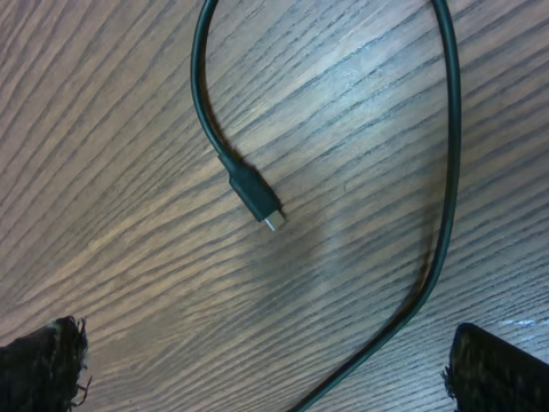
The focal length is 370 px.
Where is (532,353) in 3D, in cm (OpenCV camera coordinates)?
(10.3, 5.9, 14.8)

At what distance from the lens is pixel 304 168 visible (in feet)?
0.52

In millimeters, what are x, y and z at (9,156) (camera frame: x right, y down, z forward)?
(-155, -29, 214)

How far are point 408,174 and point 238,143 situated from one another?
7.4 cm

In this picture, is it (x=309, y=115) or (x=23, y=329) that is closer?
(x=309, y=115)

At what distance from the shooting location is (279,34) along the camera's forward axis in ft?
0.49

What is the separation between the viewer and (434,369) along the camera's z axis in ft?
0.54

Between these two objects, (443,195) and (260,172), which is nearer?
(443,195)

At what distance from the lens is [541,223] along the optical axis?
0.446 feet

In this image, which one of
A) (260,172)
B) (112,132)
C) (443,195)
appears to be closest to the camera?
(443,195)

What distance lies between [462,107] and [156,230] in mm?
151

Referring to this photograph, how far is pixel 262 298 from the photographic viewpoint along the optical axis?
182 mm

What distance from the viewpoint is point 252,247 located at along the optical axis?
17.7cm

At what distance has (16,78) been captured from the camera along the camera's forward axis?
0.20m

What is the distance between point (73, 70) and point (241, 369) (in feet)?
0.58

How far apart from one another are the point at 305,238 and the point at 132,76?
0.369ft

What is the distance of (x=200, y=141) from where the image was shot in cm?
17.2
